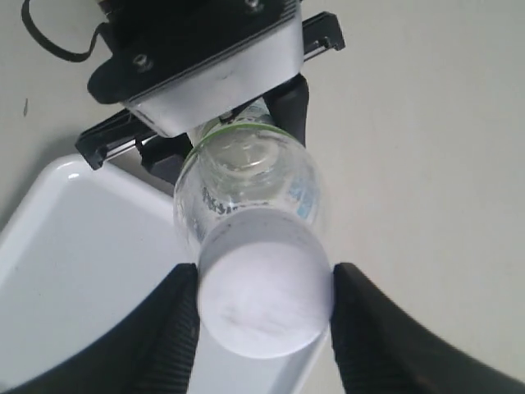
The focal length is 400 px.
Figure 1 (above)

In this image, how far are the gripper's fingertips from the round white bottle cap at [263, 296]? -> 2.5 centimetres away.
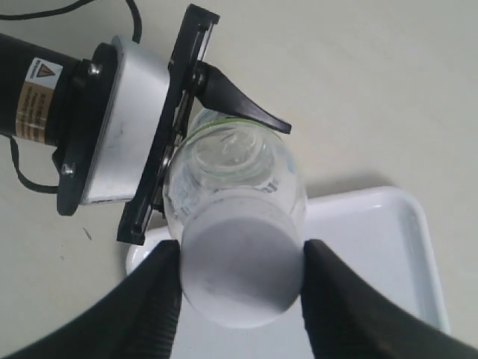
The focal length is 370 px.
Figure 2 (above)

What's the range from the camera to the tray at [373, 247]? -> It's about 32.4 centimetres away.
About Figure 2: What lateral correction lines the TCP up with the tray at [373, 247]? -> Probably 12.0 centimetres to the right.
